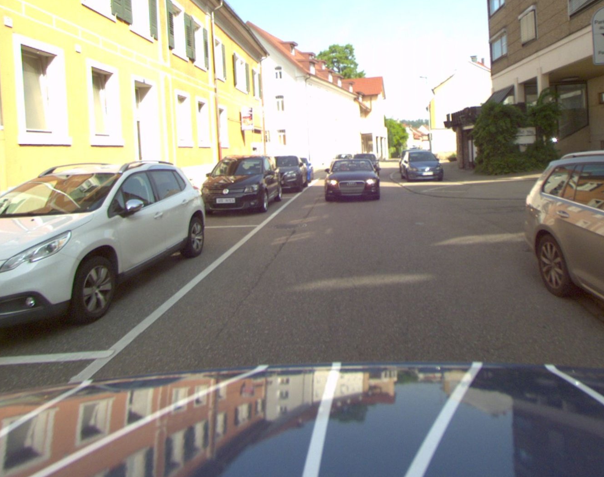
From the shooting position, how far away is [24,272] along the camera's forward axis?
152 inches

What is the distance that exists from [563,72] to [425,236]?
16.1 m

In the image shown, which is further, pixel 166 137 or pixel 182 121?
pixel 182 121

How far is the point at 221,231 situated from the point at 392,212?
4.39m

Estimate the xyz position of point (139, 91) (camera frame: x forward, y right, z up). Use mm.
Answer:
(12436, -4931, 4468)

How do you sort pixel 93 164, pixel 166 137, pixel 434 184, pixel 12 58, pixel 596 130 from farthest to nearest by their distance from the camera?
pixel 596 130 > pixel 434 184 > pixel 166 137 > pixel 93 164 > pixel 12 58

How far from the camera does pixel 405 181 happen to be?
21361 mm

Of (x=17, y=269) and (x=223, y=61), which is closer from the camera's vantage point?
(x=17, y=269)

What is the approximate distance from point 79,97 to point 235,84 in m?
13.2

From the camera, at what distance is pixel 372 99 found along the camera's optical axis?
2274 inches

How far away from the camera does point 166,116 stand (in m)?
13.3

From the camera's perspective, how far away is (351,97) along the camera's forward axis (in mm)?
51608

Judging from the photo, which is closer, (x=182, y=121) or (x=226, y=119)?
(x=182, y=121)

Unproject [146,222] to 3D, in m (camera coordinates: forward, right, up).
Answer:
(5.44, -1.92, 0.24)

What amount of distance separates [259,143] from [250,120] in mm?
4455

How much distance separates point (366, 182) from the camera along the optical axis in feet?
43.8

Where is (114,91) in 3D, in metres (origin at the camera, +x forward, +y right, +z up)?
(10.51, -4.76, 3.75)

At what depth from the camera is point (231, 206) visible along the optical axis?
10960 millimetres

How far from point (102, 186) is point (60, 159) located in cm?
451

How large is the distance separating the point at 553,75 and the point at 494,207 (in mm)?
12361

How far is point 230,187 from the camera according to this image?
35.8 feet

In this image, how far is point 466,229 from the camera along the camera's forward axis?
27.3ft

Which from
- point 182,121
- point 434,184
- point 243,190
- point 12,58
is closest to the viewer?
point 12,58
